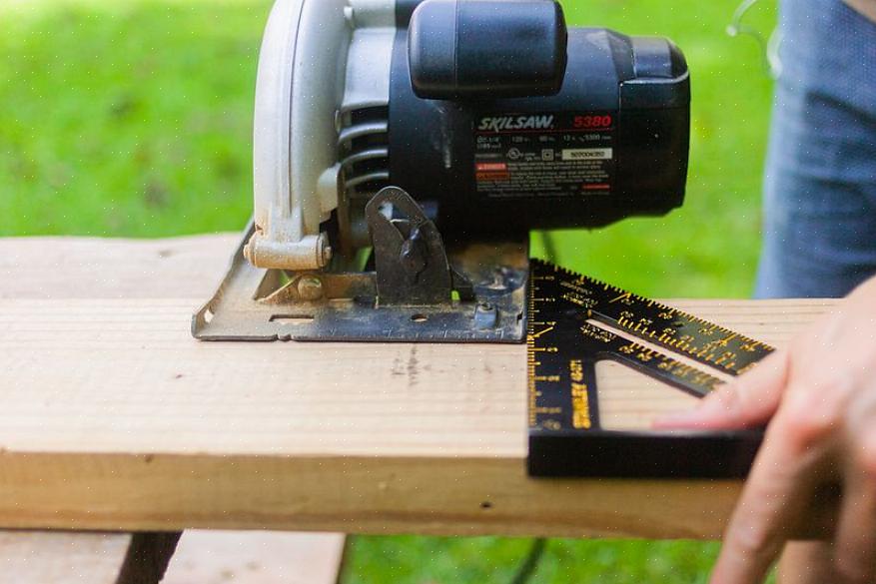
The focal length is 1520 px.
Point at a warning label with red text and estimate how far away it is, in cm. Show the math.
Pixel: (544, 154)
Endpoints: (474, 156), (613, 152)
Span in pixels = sqrt((613 - 474)**2 + (156 - 152)**2) = 139 px
True span ~ 7.5 cm
Depth = focal length * true span / span in pixels = 1520 * 7.5 / 139 = 82.0 cm
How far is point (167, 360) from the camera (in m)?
0.733
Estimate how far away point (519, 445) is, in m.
0.659
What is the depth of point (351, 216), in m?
0.849
